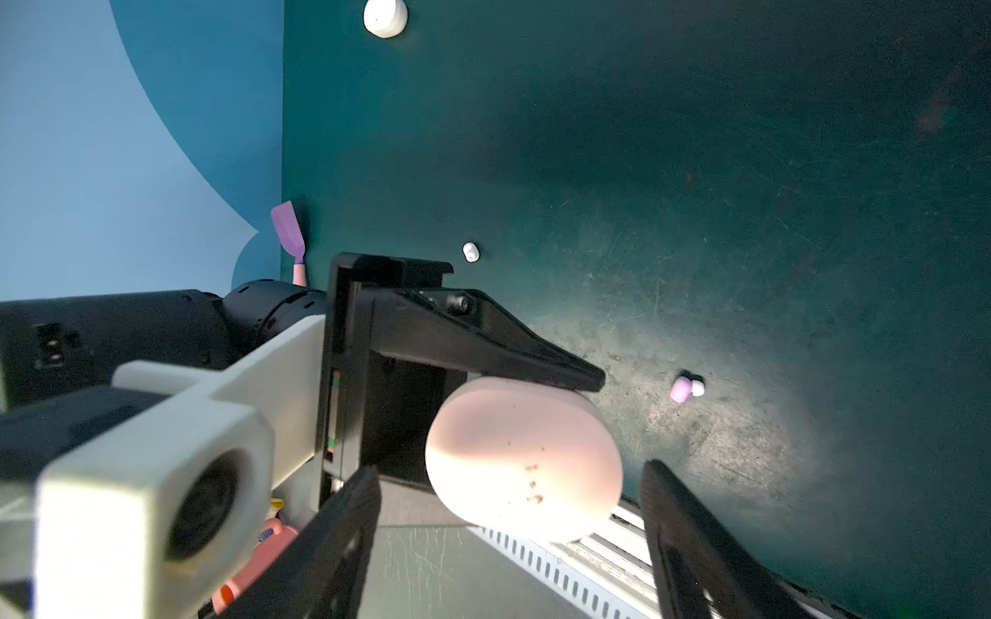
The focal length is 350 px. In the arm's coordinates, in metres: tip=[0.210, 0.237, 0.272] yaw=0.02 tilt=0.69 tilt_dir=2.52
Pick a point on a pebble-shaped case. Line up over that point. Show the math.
Pebble-shaped case: at (522, 455)
Spot straight below the gripper: (506, 468)
Offset right in the image ≈ 0.004 m
Offset up in the image ≈ 0.004 m
Image right, in the arm's axes = (cos(yaw), sin(yaw)) = (cos(0.02), sin(0.02)) = (1.000, 0.020)
Image up, in the arm's axes = (-sin(yaw), cos(yaw)) = (-0.020, 1.000)
Move = offset right × image right + offset up × image up = 0.004 × (1.000, 0.020) + 0.004 × (-0.020, 1.000) = (0.004, 0.004) m
New position = tip + move = (0.210, 0.237) + (0.004, 0.004) = (0.214, 0.241) m
Length of the move = √(0.004² + 0.004²) = 0.006 m
Lined up before moving (within 0.02 m)? 0.006 < 0.02, so yes
